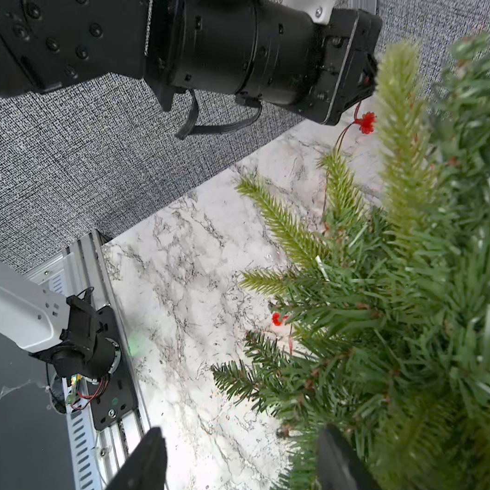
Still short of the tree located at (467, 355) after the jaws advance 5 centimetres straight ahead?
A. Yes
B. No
B
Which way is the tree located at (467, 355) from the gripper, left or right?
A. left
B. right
B
